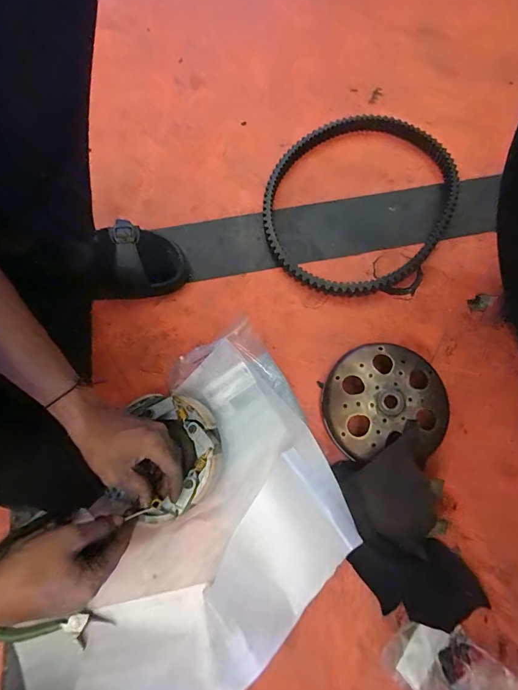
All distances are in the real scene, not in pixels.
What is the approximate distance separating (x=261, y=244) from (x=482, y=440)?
406mm

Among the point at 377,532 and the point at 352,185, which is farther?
the point at 352,185

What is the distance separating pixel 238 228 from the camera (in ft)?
1.758

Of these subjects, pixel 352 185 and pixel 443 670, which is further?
pixel 352 185

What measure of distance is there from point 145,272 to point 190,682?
0.472 metres

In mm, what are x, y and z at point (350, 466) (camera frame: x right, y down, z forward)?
(112, 141, 416)

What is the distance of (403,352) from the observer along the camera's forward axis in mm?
433

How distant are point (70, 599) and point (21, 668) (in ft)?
0.591

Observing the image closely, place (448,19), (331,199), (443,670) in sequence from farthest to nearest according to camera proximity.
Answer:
(448,19) > (331,199) > (443,670)

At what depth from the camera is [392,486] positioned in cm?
39.9

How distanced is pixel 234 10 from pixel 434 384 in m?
0.863

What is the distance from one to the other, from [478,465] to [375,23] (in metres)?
0.943

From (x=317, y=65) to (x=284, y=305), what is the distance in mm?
523

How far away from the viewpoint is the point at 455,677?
37.1 cm

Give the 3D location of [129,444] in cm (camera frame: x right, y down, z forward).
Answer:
(-13.2, 10.0, 38.2)

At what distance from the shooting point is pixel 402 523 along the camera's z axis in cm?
39.4

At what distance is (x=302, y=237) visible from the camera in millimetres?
524

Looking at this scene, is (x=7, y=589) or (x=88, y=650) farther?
(x=88, y=650)

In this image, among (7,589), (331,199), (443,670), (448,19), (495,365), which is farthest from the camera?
(448,19)

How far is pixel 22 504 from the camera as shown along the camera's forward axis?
1.495ft

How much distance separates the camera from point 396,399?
409mm

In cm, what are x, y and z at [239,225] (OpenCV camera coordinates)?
(-2.8, -19.3, 53.7)

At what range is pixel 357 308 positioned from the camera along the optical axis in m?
0.480
